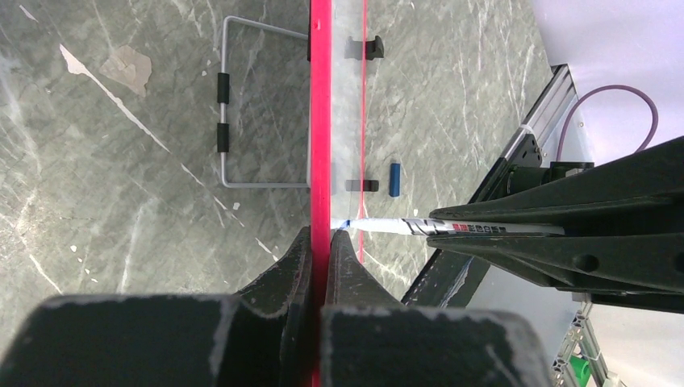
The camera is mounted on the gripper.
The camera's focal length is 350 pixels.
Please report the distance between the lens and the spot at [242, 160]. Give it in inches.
12.9 in
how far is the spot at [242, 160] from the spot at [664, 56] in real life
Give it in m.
0.704 m
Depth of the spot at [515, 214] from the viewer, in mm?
179 mm
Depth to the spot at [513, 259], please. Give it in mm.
199 mm
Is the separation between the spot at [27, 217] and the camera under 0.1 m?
nope
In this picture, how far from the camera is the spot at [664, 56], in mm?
573 mm
